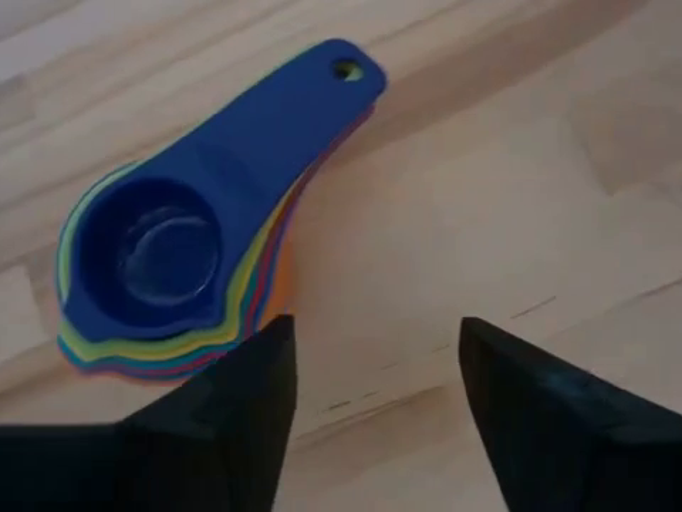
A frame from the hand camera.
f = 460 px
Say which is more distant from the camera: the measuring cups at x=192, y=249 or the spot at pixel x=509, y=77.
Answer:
the spot at pixel x=509, y=77
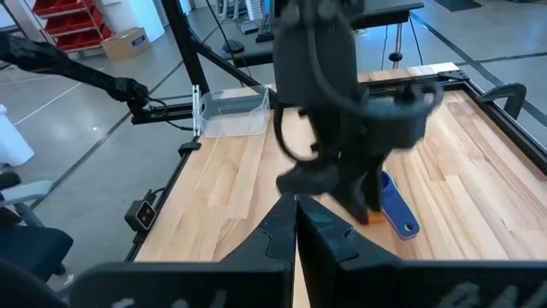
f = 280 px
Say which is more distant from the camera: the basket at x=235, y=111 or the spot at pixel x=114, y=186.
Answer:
the spot at pixel x=114, y=186
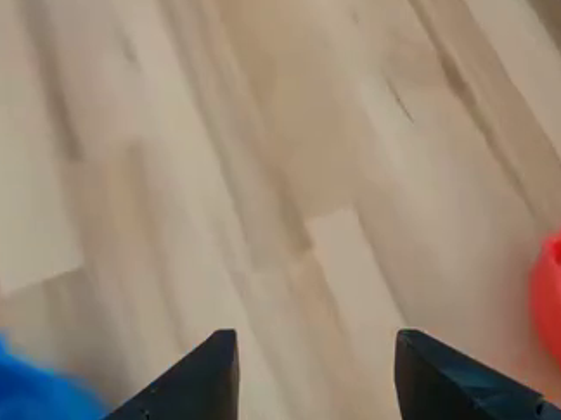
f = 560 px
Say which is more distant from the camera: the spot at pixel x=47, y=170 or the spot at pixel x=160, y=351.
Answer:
the spot at pixel x=47, y=170
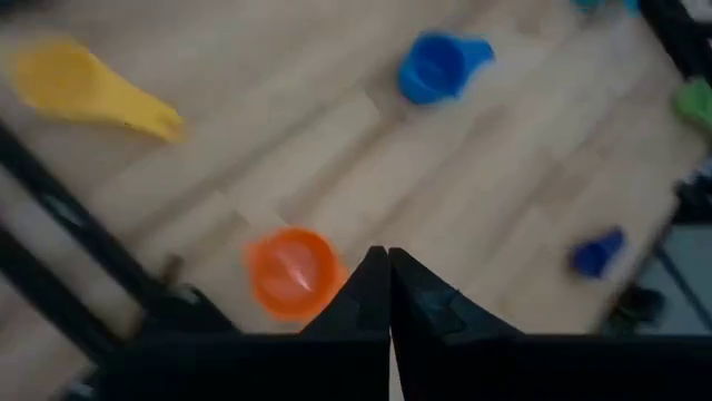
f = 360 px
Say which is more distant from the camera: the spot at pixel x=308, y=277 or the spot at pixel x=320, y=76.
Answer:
the spot at pixel x=320, y=76
